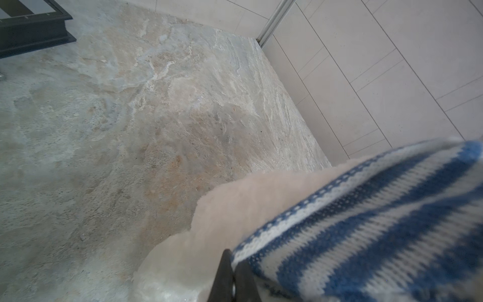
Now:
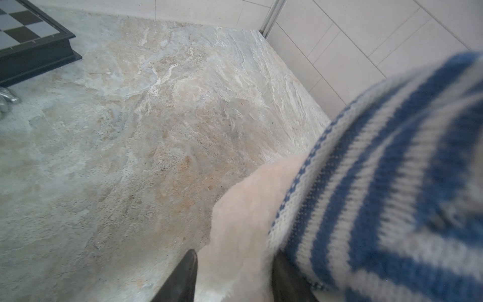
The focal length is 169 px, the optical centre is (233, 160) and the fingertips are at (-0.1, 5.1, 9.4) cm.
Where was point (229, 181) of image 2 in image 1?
[216, 184]
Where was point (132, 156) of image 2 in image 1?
[123, 150]
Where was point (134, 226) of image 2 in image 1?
[121, 220]
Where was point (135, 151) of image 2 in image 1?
[127, 145]
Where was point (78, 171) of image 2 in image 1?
[66, 160]
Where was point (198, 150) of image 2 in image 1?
[189, 150]
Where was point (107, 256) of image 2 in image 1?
[91, 248]
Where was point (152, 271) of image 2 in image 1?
[136, 265]
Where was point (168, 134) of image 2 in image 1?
[161, 131]
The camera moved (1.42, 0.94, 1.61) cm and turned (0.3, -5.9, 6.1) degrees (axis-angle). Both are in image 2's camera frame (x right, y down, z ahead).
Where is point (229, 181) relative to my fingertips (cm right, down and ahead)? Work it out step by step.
Match in image 1: (216, 184)
Lens distortion: small
Without the rotation = (216, 184) rotated by (-0.3, 5.9, -6.1) degrees = (236, 186)
Shift in x = 236 - 229 = 7 px, too small to triangulate
Depth ≈ 32.1 cm
Right of the camera ≈ -0.8 cm
Down from the camera ≈ 3.7 cm
From the fingertips = (right, down, depth) - fingertips = (-0.8, 3.7, 32.1) - (-0.1, 5.1, 9.4) = (-0.7, -1.4, 22.7) cm
Between the fingers? no
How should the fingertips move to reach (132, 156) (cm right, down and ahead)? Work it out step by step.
Match in image 1: (123, 150)
Lens distortion: small
Without the rotation = (123, 150) rotated by (-0.3, 5.9, -6.1) degrees = (146, 162)
Shift in x = 146 - 132 = 14 px
Pixels from centre = 146 - 233 = -87 px
Depth = (focal length · move right - pixels from centre · move ahead) / shift = (169 · 1.42 - (-87) · 1.61) / 14 = (239.98 - (-140.07)) / 14 = 380.05 / 14 = 27.1 cm
Right of the camera = (x - centre x) · depth / focal length = (132 - 233) · 27.1 / 169 = -16.2 cm
Down from the camera = (y - centre y) · depth / focal length = (156 - 160) · 27.1 / 169 = -0.6 cm
From the fingertips = (right, down, depth) - fingertips = (-16.2, -0.6, 27.1) - (-0.1, 5.1, 9.4) = (-16.1, -5.7, 17.7) cm
Between the fingers? no
